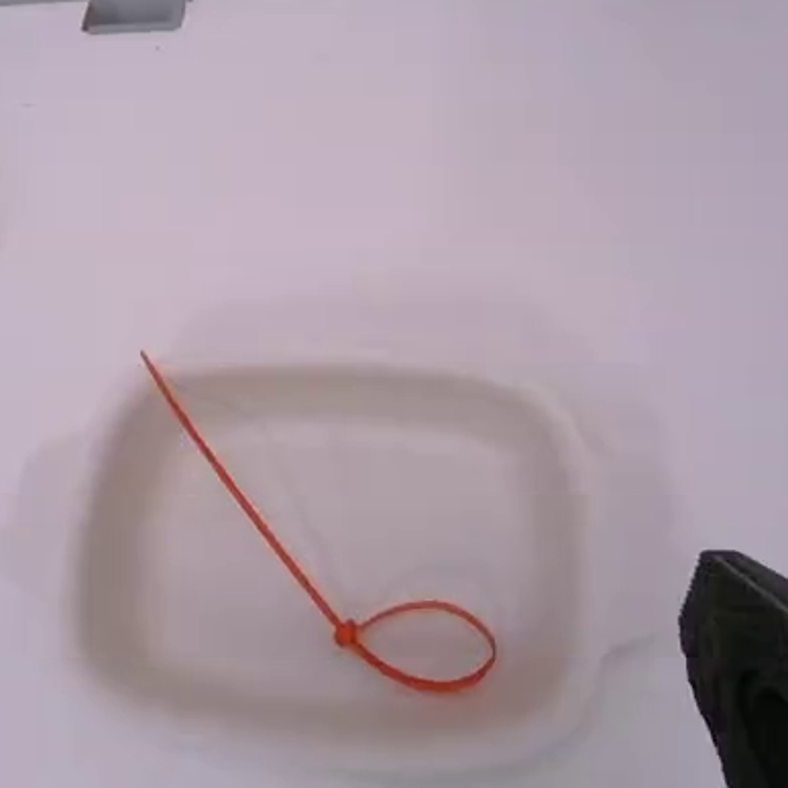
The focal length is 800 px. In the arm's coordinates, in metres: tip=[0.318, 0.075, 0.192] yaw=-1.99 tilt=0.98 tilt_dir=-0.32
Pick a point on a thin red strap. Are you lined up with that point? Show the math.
Thin red strap: pixel (351, 630)
Going straight down, the gripper lands at: (403, 706)
Error right in the picture: about -0.018 m
Error up in the picture: about 0.027 m
Picture right, in the arm's axes = (cos(yaw), sin(yaw)) = (cos(-1.99), sin(-1.99)) = (-0.407, -0.913)
Picture up, in the arm's axes = (-sin(yaw), cos(yaw)) = (0.913, -0.407)
Move = error right * picture right + error up * picture up = -0.018 * (-0.407, -0.913) + 0.027 * (0.913, -0.407) = (0.032, 0.005) m
Goal = tip + move = (0.318, 0.075) + (0.032, 0.005) = (0.350, 0.080) m
Distance to move = sqrt(0.032^2 + 0.005^2) = 0.032 m
Lined up (within 0.02 m)? 0.032 >= 0.02, so no
